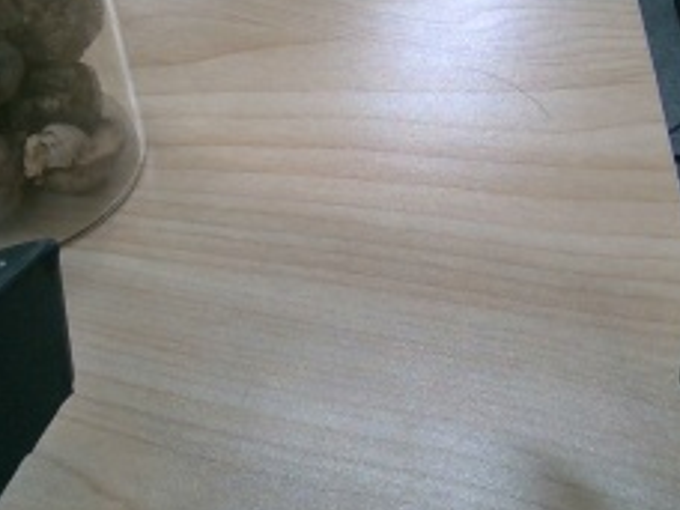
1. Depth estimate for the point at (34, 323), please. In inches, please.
3.1 inches
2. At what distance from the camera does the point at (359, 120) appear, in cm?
16.4 centimeters
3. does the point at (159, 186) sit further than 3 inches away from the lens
Yes
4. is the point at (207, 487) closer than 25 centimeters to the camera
Yes
